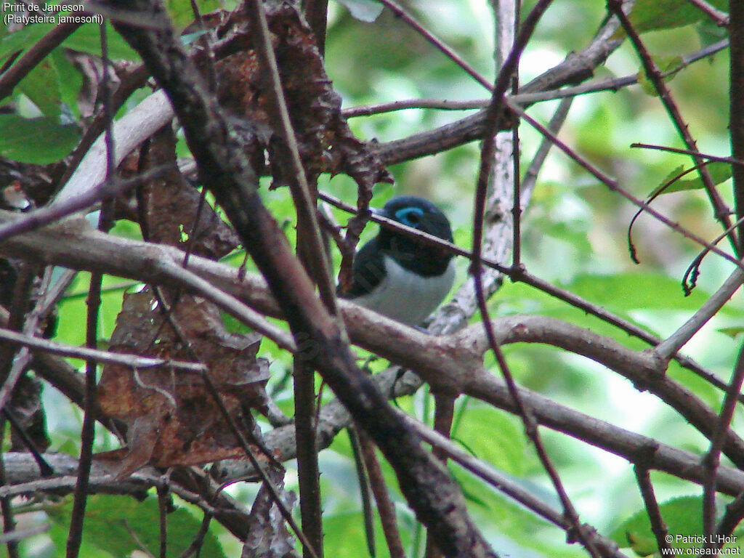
Not the length, the width: how wide is the bird at <404, 264>? Answer: 1.5 inches.
